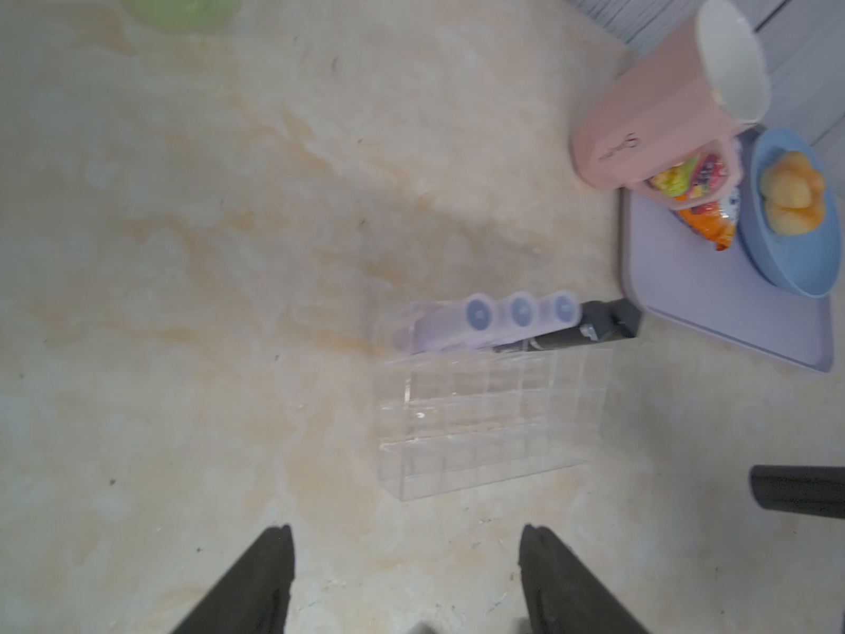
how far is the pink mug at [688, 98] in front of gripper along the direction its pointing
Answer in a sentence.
Projected onto the approach axis, the distance from the fingertips to the pink mug at [688, 98] comes to 0.210 meters.
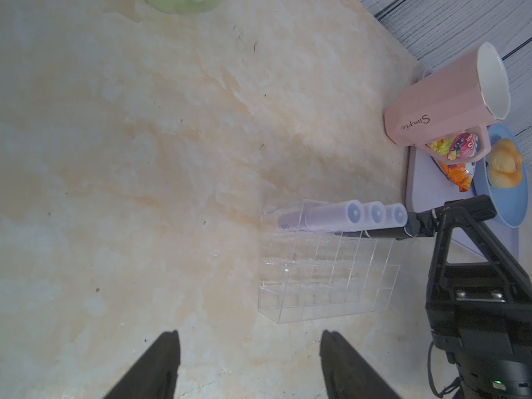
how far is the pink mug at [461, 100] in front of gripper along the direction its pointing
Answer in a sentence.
Projected onto the approach axis, the distance from the fingertips to the pink mug at [461, 100] comes to 0.208 meters.
